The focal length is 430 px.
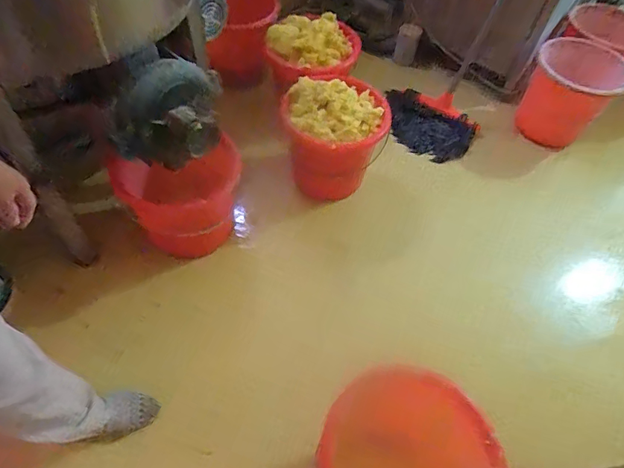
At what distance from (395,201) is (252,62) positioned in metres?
0.765

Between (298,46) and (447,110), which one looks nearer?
(298,46)

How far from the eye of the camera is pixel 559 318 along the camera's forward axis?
4.731 ft

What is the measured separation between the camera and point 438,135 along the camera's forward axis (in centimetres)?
171.2

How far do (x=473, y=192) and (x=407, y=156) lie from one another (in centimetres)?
27.6

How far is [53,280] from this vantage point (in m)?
1.279

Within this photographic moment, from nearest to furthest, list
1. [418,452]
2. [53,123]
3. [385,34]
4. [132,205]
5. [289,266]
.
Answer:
[418,452]
[53,123]
[132,205]
[289,266]
[385,34]

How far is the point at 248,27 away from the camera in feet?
5.242

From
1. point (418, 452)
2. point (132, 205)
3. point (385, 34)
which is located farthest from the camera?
point (385, 34)

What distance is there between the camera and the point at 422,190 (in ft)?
5.291

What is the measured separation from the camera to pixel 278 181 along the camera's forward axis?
1493mm

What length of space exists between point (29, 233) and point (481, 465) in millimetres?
1309

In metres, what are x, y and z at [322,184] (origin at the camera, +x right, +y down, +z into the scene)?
(0.036, -0.167, 1.438)

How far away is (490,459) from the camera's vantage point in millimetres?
817

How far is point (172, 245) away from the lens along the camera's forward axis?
131.2 cm

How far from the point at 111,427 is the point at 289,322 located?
23.69 inches

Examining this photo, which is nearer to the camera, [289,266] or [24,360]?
[24,360]

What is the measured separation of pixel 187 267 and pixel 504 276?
1.119m

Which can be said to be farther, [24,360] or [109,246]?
[109,246]

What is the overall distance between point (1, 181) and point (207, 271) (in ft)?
3.014

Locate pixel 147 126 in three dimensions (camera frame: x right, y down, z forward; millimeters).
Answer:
(-358, -234, 928)

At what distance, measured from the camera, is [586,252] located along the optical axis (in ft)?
4.891

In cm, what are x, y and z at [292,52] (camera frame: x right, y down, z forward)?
(-6.5, -61.0, 143.3)
